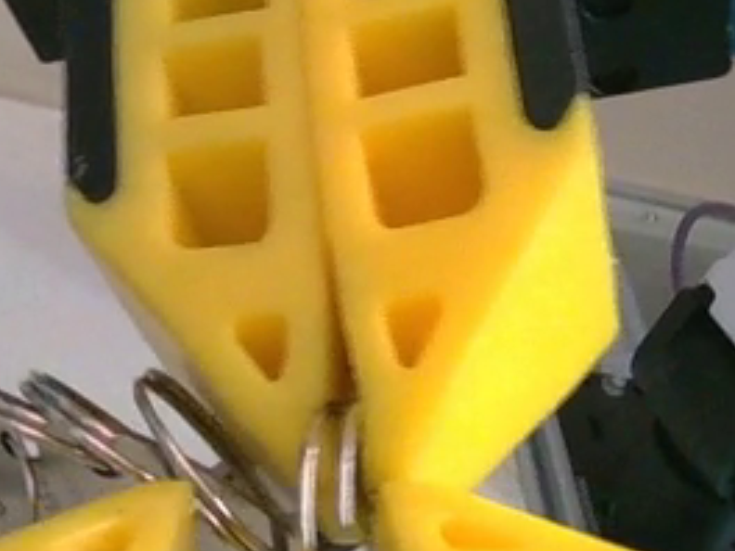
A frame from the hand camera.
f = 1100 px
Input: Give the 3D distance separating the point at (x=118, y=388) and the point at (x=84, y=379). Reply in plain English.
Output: Straight-line distance, the point at (x=118, y=388) to the point at (x=84, y=379): 1.7 centimeters.
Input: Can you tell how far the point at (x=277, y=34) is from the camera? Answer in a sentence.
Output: The camera's distance to the point at (x=277, y=34) comes out to 10.5 centimeters.
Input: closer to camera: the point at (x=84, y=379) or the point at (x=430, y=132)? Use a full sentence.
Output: Of the two, the point at (x=84, y=379) and the point at (x=430, y=132), the one nearest the camera is the point at (x=430, y=132).
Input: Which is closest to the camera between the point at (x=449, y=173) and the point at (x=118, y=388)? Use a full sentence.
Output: For the point at (x=449, y=173) versus the point at (x=118, y=388), closer to the camera is the point at (x=449, y=173).
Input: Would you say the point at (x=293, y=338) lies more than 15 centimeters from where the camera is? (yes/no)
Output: no
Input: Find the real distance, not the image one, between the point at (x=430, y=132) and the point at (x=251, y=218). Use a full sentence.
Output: The distance separating the point at (x=430, y=132) and the point at (x=251, y=218) is roughly 2.0 centimeters.
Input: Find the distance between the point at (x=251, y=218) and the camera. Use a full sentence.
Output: From where the picture was taken, the point at (x=251, y=218) is about 10.8 centimeters away.
